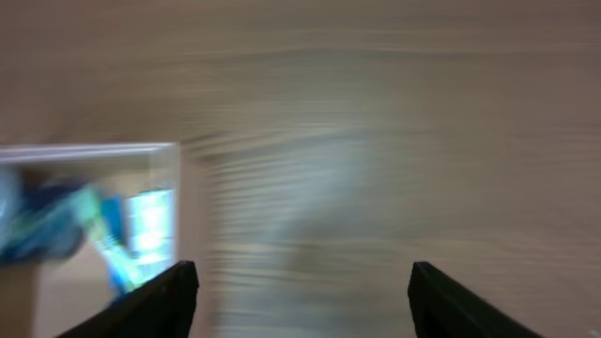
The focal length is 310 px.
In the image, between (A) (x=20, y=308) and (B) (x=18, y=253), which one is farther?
(A) (x=20, y=308)

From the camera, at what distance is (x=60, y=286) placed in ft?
1.052

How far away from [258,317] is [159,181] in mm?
182

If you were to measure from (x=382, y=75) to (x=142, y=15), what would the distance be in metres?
0.302

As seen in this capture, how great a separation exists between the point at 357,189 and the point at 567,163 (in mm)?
236

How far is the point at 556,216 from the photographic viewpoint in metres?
0.325

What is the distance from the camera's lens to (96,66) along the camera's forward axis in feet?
1.190

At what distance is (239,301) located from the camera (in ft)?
1.038

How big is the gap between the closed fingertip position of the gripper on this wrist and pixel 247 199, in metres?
0.245

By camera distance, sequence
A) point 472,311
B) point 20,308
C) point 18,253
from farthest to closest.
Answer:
point 20,308, point 18,253, point 472,311

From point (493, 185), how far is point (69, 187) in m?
0.457

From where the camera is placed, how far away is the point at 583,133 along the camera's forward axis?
33.9cm

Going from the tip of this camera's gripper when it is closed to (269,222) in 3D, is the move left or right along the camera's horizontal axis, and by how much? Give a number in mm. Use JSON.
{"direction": "left", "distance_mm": 31}

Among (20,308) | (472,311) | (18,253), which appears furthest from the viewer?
(20,308)

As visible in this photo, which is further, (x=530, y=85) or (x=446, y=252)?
(x=530, y=85)

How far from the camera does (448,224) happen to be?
1.069ft

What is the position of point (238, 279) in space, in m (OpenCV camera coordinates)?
(-0.062, 0.117, 0.320)

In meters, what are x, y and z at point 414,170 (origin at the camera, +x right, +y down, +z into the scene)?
(0.129, 0.003, 0.336)

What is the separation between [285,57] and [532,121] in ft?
0.962

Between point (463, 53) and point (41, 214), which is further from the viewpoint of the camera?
point (463, 53)

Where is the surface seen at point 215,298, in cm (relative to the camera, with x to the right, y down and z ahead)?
(-8.6, 13.6, 31.7)

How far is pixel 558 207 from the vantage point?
1.072ft

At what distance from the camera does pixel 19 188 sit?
0.915 ft

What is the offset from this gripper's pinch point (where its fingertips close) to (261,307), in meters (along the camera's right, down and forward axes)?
(-0.037, 0.110, 0.220)

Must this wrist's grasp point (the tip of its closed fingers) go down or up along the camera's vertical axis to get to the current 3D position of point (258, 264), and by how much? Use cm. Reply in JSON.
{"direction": "down", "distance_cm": 6.7}

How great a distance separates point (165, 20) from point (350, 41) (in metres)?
0.228

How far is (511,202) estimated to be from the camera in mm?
328
